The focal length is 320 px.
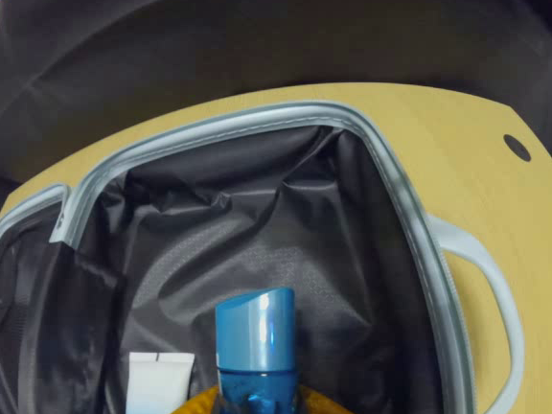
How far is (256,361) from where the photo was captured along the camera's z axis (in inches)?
4.03

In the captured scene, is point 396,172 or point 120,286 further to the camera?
point 120,286

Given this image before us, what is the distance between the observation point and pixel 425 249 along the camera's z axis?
5.36 inches

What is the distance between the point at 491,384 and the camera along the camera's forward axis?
0.568ft

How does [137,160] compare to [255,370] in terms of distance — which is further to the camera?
[137,160]

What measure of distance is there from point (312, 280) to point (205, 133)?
0.147m

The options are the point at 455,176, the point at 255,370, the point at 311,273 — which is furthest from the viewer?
the point at 455,176

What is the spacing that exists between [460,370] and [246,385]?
3.48 inches

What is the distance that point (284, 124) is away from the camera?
9.06 inches

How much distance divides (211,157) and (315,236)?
106mm

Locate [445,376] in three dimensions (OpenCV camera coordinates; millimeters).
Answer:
(74, 74, 100)

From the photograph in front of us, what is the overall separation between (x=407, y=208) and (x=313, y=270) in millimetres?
93

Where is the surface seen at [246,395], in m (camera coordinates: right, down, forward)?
(-0.010, 0.077, 0.095)

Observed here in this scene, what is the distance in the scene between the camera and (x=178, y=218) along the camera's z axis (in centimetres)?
26.8

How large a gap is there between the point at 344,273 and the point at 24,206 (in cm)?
34.0

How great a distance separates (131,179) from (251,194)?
103mm

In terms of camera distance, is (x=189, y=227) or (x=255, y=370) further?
(x=189, y=227)

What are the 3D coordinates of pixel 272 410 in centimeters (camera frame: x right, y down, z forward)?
(0.0, 8.2, 9.2)

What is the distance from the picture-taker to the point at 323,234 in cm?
23.6

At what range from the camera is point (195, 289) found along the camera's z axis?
8.86 inches

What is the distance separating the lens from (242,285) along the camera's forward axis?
0.221 metres

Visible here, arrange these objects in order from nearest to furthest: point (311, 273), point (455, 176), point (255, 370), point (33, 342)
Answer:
point (255, 370), point (33, 342), point (311, 273), point (455, 176)

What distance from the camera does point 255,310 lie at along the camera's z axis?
11.4 cm
